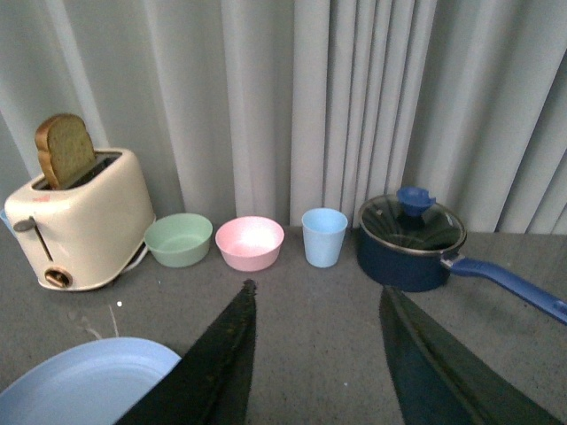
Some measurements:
**Question:** If a printed copy of the photo were rotated by 180 degrees once, where would the toaster be, right or left?
**Answer:** right

**Question:** To hold on to the toaster for as long as possible while panning, which way should the camera go, left or right?
**Answer:** left

